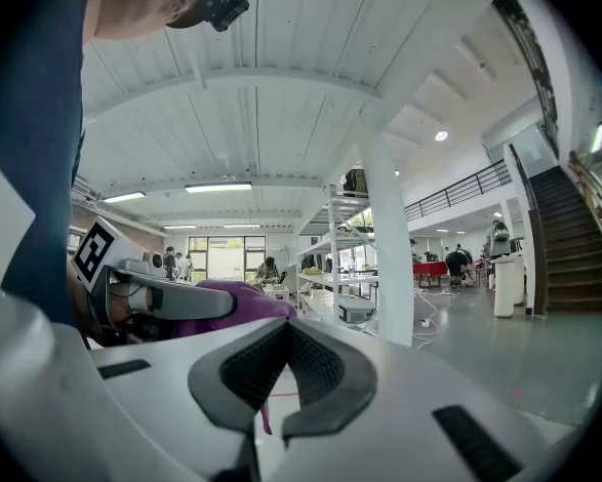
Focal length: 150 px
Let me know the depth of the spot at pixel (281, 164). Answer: 245 centimeters
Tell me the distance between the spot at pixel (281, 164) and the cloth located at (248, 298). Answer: 268 centimeters
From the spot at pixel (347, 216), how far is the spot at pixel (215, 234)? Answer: 451 centimeters
